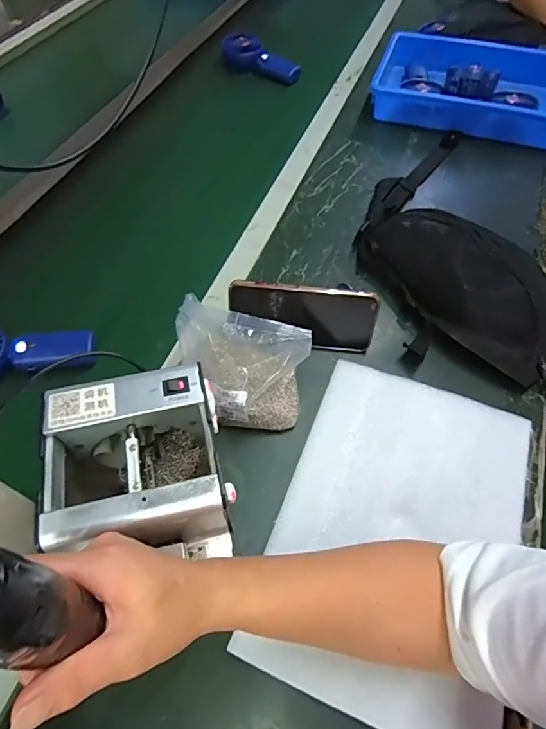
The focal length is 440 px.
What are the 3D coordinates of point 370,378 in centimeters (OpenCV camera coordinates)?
(11.3, 1.6, 51.5)

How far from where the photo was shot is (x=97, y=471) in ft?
1.31

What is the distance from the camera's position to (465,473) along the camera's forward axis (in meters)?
0.46

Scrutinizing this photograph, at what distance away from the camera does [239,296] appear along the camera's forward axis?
527mm

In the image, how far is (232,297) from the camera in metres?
0.52

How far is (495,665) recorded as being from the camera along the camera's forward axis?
271mm

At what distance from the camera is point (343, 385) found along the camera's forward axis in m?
0.51

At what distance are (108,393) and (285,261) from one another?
35.9 centimetres

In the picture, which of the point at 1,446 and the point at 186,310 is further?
the point at 1,446

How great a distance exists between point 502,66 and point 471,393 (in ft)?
2.37

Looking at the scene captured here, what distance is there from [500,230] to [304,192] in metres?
0.32

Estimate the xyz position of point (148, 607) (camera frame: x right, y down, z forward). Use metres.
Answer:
(-0.069, 0.134, 0.246)

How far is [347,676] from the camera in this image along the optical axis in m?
0.37

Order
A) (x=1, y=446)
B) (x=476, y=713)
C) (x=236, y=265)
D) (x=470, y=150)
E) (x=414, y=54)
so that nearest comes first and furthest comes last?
(x=476, y=713) < (x=1, y=446) < (x=236, y=265) < (x=470, y=150) < (x=414, y=54)

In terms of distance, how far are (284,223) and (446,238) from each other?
24.1 cm

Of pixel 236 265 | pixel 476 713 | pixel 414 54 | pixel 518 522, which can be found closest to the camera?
pixel 476 713

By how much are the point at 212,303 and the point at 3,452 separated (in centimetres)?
30.9

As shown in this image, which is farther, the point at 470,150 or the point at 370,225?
the point at 470,150

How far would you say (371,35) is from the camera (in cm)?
102.1

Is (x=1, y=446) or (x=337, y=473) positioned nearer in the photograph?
(x=337, y=473)

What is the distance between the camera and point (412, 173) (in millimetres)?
723

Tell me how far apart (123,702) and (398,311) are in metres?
0.50

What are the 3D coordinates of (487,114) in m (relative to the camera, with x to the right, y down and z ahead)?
(0.367, -0.428, 0.760)
